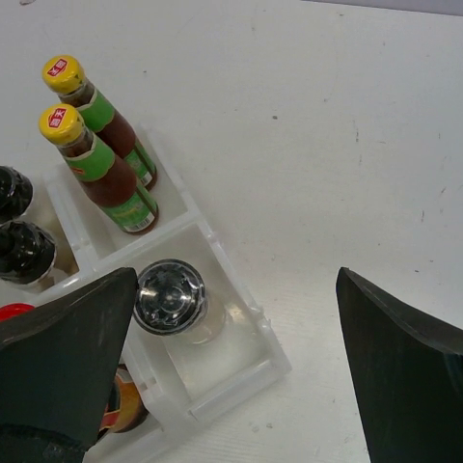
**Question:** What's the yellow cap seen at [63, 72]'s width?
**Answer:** 3.2 cm

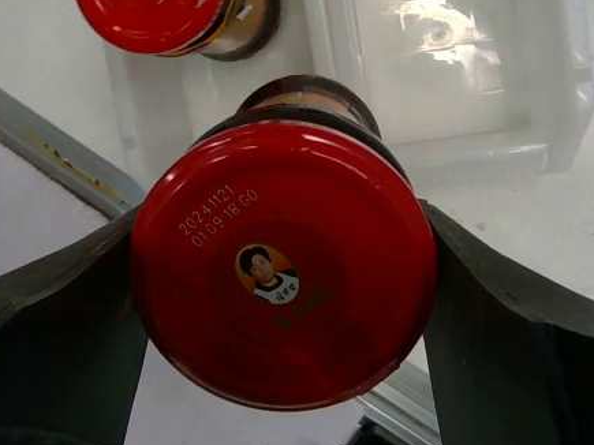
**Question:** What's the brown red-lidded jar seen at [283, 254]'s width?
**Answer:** 6.5 cm

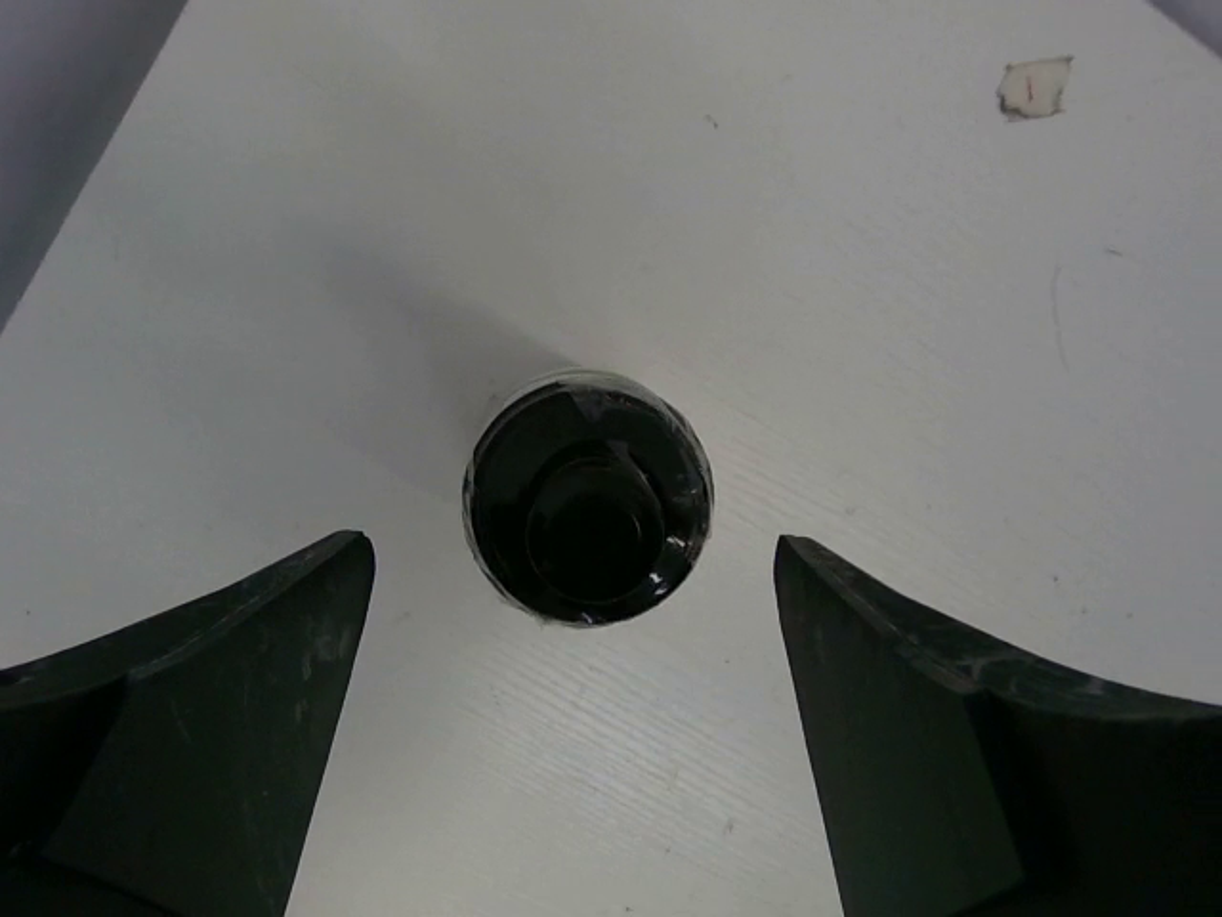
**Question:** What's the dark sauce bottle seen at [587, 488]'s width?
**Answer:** 5.6 cm

